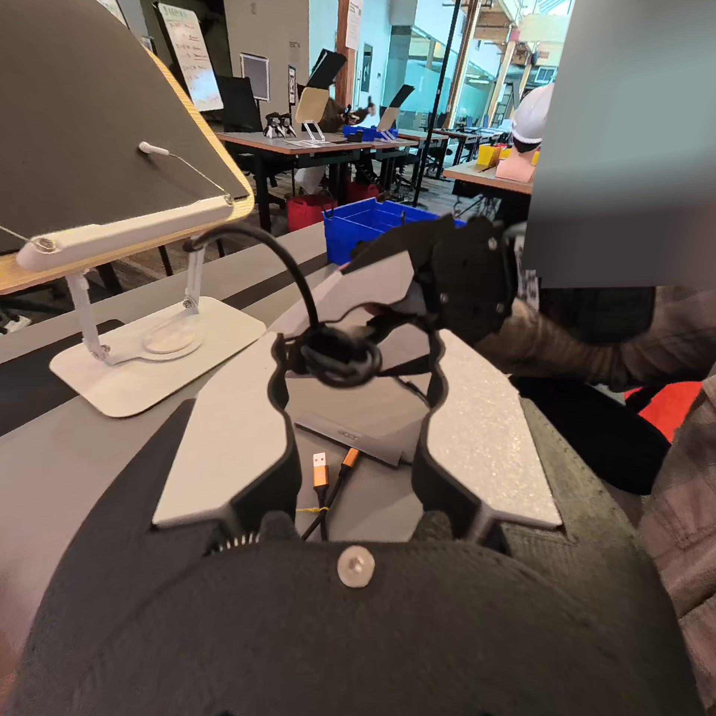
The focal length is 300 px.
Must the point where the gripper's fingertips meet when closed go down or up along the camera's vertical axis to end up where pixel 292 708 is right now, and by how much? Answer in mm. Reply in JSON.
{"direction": "down", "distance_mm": 53}

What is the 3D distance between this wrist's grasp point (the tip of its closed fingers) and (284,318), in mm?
52

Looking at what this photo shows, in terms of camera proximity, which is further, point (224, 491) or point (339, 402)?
point (339, 402)

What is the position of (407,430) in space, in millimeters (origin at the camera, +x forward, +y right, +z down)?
(350, 58, 84)

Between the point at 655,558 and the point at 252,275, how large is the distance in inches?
25.81

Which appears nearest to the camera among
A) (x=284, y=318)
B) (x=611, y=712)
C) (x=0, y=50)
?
(x=611, y=712)

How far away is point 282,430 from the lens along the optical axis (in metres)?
0.08

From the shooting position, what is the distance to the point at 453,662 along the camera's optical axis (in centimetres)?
4.0

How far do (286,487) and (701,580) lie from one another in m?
0.29

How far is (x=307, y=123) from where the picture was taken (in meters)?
2.41

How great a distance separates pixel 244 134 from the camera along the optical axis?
7.787ft

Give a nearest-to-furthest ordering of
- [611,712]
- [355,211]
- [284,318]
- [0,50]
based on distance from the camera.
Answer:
1. [611,712]
2. [284,318]
3. [0,50]
4. [355,211]

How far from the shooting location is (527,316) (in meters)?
0.30

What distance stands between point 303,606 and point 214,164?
478mm

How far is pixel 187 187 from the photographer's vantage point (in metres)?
0.34

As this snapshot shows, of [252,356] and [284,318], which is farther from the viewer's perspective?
[284,318]

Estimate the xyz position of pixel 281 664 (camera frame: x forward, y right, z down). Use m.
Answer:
(0.040, -0.010, 0.040)

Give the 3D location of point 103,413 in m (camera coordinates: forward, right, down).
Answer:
(0.325, -0.276, 0.060)

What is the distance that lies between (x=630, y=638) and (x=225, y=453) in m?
0.08

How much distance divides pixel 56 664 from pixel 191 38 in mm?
1975

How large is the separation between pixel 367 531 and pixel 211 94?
6.288ft

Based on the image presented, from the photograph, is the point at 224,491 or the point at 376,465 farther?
the point at 376,465

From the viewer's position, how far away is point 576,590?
49mm

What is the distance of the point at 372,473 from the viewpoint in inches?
12.04

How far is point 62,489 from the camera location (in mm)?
264

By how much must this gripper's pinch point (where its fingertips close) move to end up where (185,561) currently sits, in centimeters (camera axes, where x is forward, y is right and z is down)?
(-9.0, -3.0, 4.7)

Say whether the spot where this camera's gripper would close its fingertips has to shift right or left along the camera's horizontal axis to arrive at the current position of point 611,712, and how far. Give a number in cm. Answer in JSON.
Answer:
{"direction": "right", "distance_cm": 3.0}
